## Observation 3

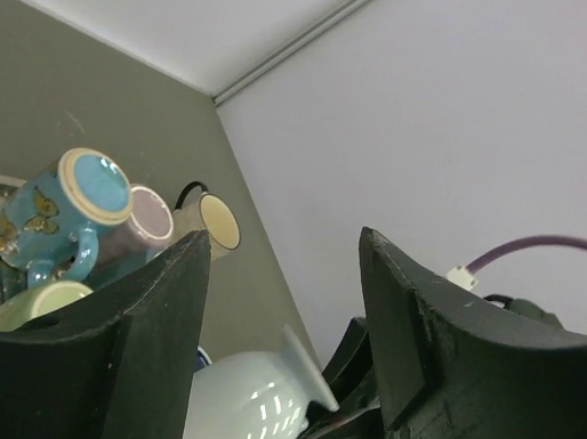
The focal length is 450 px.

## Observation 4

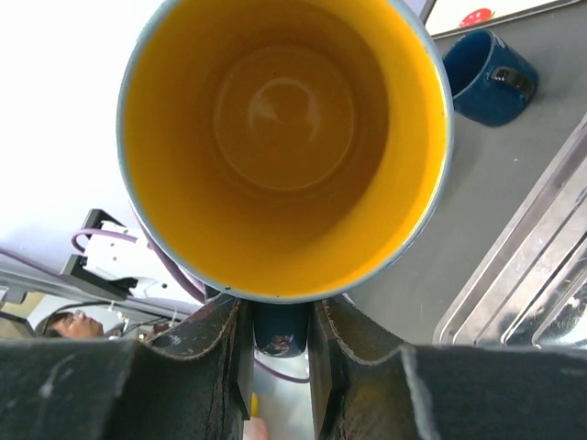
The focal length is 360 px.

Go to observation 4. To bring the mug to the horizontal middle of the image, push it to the left.
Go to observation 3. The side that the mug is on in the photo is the left.
